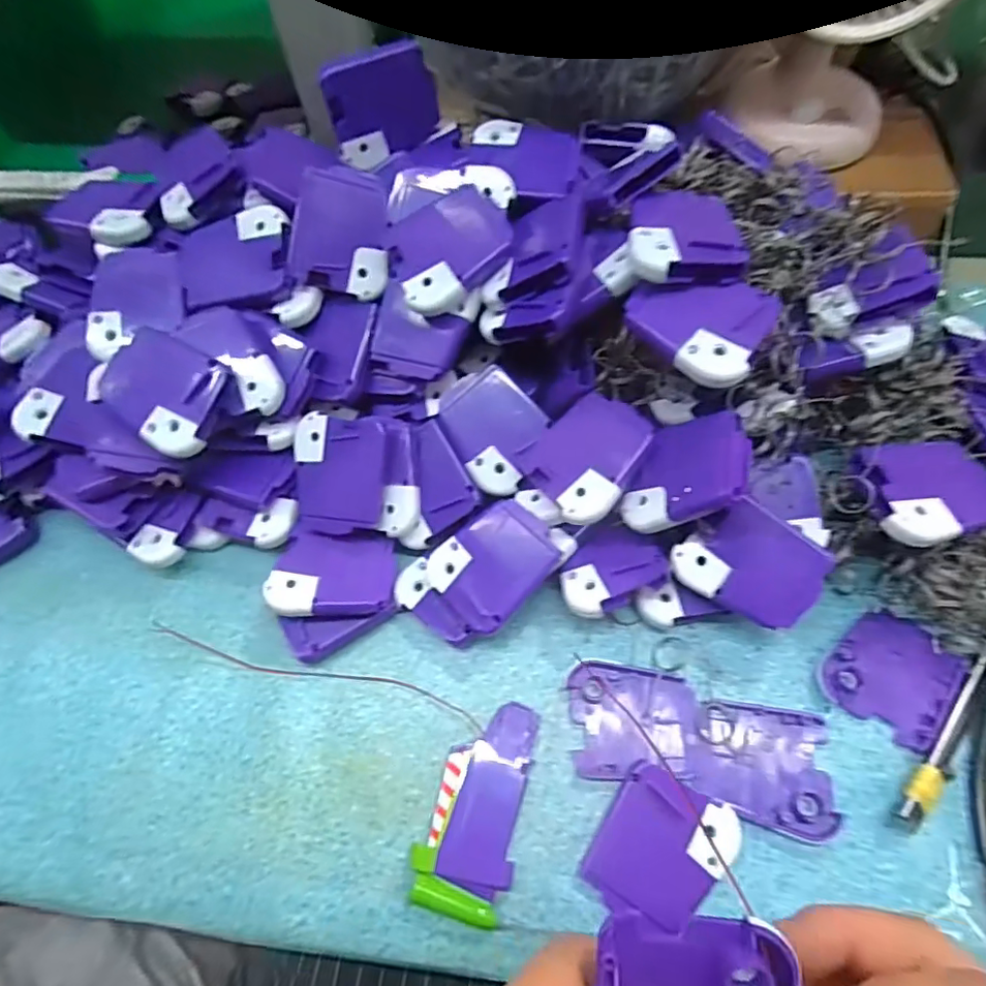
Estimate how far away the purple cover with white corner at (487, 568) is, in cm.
29.2
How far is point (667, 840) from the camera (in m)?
0.25
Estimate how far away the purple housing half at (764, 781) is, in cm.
26.7
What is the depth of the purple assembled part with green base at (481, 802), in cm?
26.7
